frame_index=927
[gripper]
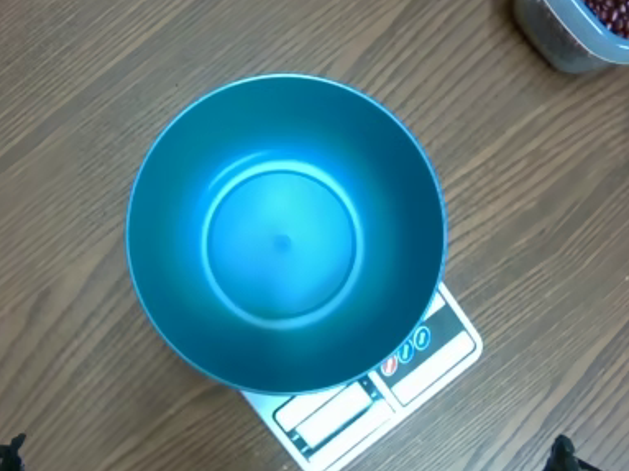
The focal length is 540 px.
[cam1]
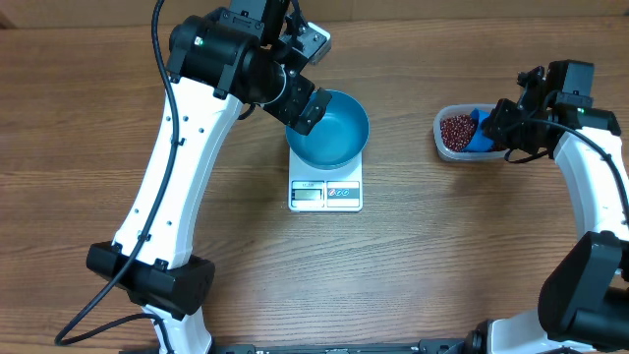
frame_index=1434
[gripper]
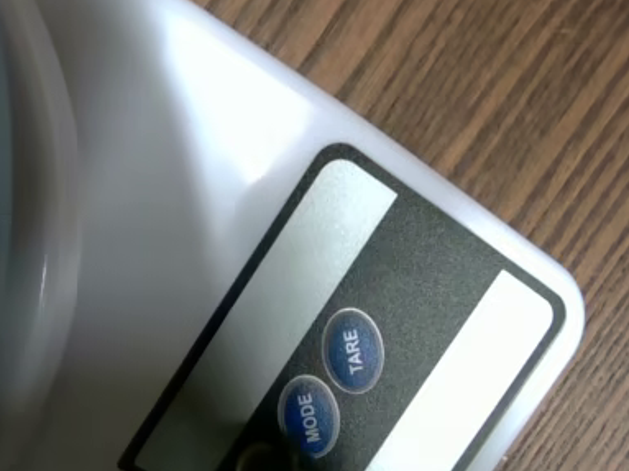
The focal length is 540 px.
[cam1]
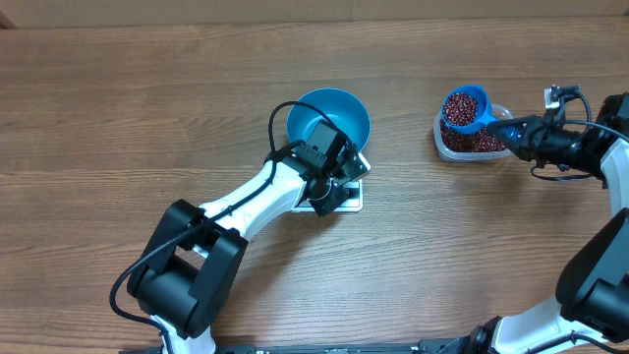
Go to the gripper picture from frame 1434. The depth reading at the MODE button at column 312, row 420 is 0.10 m.
